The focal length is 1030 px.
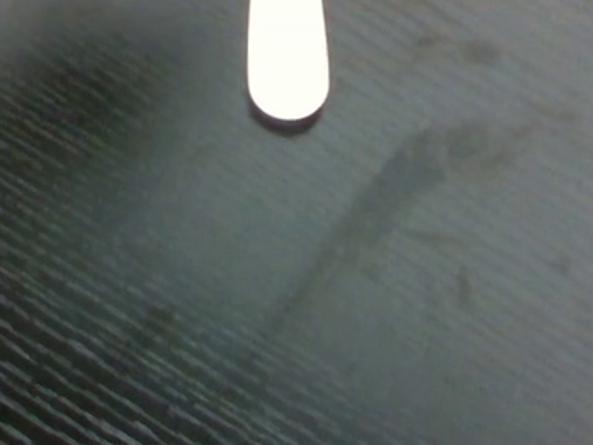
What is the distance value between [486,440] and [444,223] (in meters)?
0.060

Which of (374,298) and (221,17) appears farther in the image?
(221,17)

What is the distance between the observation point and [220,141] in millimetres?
283

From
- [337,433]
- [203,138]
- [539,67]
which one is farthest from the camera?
[539,67]

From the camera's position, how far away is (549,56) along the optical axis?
0.307 meters

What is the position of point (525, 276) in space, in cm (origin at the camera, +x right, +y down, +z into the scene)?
(6.0, 1.4, 27.5)

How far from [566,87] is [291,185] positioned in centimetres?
8.6

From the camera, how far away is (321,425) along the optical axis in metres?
0.251

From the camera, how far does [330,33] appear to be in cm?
30.3

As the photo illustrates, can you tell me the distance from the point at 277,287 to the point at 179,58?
7.4cm

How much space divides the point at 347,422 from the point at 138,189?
83mm

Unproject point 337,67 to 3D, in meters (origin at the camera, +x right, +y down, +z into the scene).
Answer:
(0.011, -0.044, 0.298)

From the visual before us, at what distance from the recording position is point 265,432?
24.9 centimetres

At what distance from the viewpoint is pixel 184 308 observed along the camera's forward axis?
0.261 m

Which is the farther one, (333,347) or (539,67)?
(539,67)

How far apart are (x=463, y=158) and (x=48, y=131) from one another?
0.373 ft

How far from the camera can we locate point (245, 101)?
0.951ft

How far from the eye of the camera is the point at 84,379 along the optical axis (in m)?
0.250

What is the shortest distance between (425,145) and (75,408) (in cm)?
11.9

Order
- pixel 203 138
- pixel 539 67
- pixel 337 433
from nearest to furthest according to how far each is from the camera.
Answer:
pixel 337 433
pixel 203 138
pixel 539 67

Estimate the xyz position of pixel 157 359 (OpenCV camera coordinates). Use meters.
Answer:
(-0.035, 0.034, 0.254)

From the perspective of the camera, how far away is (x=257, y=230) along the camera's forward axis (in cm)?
27.3

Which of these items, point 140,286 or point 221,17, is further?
point 221,17
